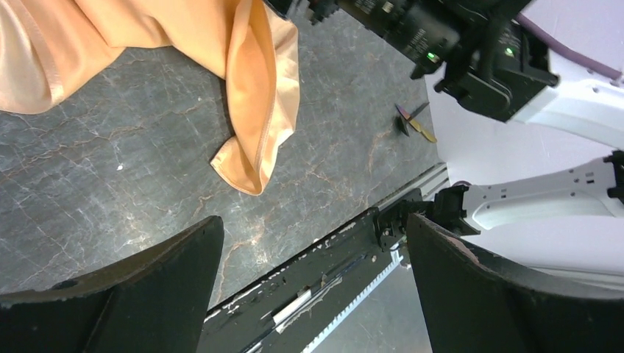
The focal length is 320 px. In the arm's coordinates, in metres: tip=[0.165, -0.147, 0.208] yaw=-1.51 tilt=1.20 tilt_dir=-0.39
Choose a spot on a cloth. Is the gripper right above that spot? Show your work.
Cloth: at (65, 37)
Where the gripper would land: (147, 216)
Offset right in the image ≈ -0.072 m
Offset up in the image ≈ 0.133 m
Image right, in the arm's axes = (cos(yaw), sin(yaw)) = (cos(-1.51), sin(-1.51)) = (0.061, -0.998)
Image up, in the arm's axes = (-sin(yaw), cos(yaw)) = (0.998, 0.061)
Move = offset right × image right + offset up × image up = -0.072 × (0.061, -0.998) + 0.133 × (0.998, 0.061) = (0.128, 0.080) m
New position = tip + move = (0.165, -0.147) + (0.128, 0.080) = (0.293, -0.067) m
Distance to move = √(0.128² + 0.080²) = 0.151 m
Lined up (within 0.02 m)? 0.151 ≥ 0.02, so no
